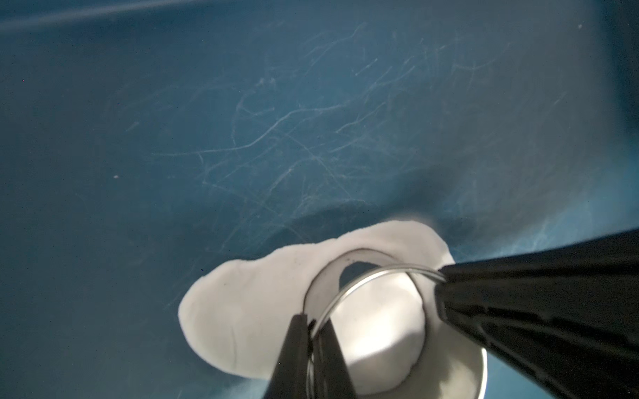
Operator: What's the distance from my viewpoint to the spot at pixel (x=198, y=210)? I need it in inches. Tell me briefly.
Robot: The range from the camera to the spot at pixel (x=198, y=210) is 5.0 inches.
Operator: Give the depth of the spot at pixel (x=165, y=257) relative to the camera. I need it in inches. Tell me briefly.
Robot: The spot at pixel (x=165, y=257) appears at a camera distance of 4.9 inches.
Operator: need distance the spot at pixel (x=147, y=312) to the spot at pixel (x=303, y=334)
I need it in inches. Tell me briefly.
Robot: Going straight from the spot at pixel (x=147, y=312) to the spot at pixel (x=303, y=334) covers 3.9 inches.
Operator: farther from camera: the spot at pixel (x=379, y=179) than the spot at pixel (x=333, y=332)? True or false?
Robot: true
